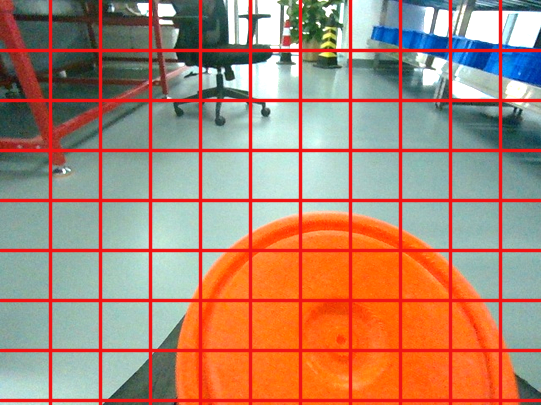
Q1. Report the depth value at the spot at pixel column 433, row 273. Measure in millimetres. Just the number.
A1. 70

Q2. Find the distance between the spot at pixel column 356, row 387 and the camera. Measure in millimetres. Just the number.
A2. 69

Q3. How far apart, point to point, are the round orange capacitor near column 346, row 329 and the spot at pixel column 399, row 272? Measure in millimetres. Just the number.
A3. 16

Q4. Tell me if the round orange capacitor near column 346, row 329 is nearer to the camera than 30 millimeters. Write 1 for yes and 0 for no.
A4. 0

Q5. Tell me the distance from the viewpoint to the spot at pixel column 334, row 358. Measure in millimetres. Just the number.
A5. 71

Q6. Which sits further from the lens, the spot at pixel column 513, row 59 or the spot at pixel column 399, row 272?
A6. spot at pixel column 513, row 59

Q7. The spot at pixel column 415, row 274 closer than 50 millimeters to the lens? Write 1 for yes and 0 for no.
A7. 0

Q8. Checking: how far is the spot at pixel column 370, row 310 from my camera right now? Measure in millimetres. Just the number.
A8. 71

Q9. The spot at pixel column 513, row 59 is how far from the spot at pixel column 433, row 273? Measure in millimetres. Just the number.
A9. 2102

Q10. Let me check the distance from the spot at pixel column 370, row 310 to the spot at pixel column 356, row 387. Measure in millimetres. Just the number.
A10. 16

